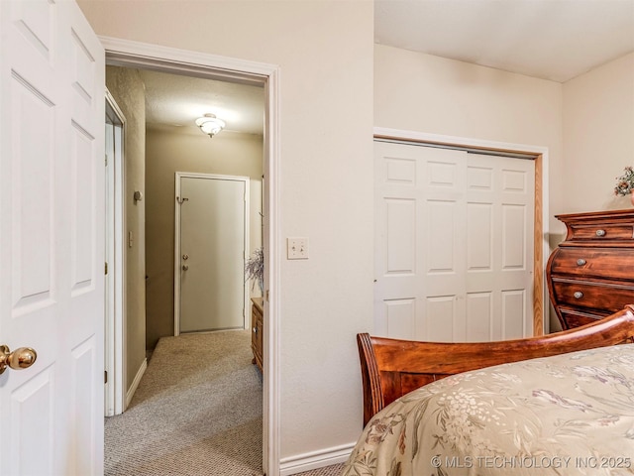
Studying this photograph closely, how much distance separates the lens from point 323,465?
1.69m

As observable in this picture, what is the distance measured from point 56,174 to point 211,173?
328 centimetres

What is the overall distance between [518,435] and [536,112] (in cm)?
313

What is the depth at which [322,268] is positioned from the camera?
1700 millimetres

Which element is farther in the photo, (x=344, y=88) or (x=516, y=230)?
(x=516, y=230)

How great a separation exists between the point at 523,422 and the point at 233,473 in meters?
1.61

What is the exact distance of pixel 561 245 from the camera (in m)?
2.42

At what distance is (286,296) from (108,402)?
1.57 m

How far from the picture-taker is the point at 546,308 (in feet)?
9.33

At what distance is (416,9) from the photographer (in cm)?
201

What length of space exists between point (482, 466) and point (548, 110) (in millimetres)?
3309

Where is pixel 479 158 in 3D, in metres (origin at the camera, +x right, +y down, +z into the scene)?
(1.36, -0.67, 2.70)

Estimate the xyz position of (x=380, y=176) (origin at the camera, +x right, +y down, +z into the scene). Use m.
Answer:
(0.47, -0.46, 2.38)

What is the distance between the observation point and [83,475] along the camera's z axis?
1.21 metres

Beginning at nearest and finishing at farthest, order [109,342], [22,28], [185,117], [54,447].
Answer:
[22,28]
[54,447]
[109,342]
[185,117]

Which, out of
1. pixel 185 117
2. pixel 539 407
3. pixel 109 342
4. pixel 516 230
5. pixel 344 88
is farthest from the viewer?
pixel 185 117

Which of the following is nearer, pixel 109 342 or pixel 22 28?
pixel 22 28

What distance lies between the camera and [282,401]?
5.32ft

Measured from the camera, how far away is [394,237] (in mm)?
2410

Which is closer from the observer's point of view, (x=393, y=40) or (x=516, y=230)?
(x=393, y=40)

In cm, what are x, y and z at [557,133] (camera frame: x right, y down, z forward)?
(215, -94, 290)

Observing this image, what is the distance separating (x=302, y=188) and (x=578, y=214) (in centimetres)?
202

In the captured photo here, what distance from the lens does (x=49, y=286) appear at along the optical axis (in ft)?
3.19
